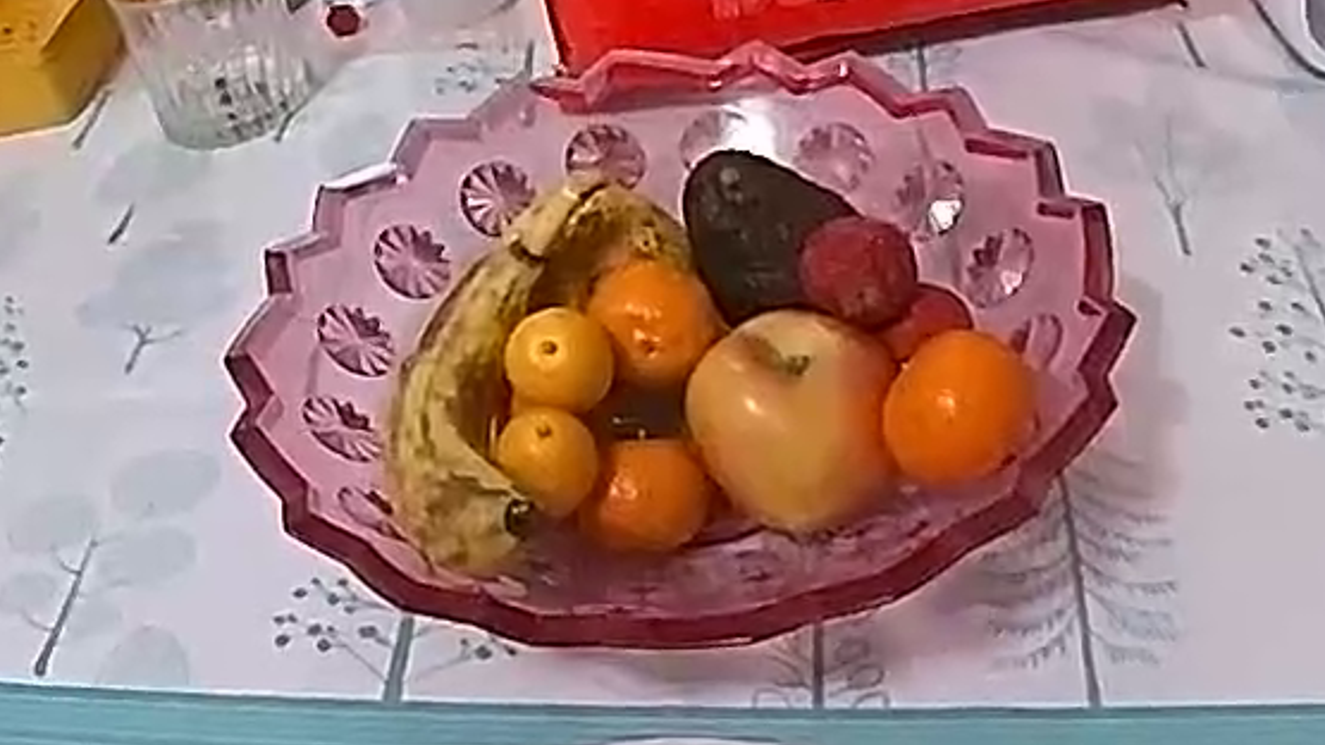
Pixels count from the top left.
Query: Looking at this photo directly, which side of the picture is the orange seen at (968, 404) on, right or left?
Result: right
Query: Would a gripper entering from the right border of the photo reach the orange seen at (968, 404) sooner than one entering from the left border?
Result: yes
